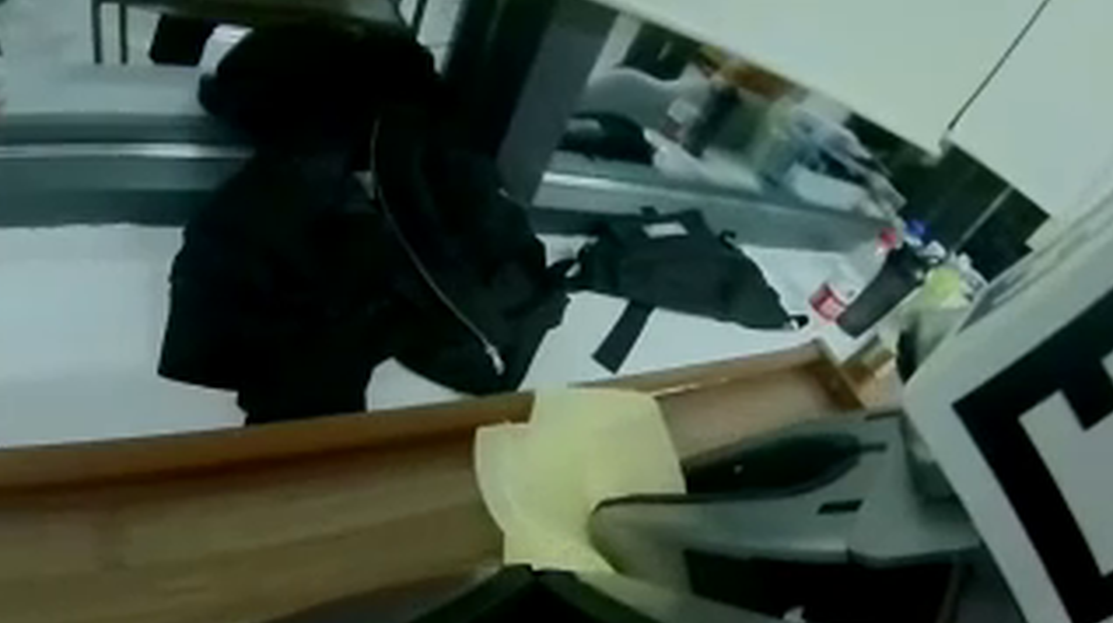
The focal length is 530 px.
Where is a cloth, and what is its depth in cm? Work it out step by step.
Position in the image: (575, 470)
Endpoints: (490, 514), (676, 452)
Apparent span = √((676 - 490)² + (514 - 452)²) = 196 px
Actual span ≈ 6.8 cm
Distance from the camera = focal length · actual span / apparent span = 530 · 6.8 / 196 = 18.4 cm
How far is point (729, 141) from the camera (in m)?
1.30
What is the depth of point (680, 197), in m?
0.94
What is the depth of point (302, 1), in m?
1.00
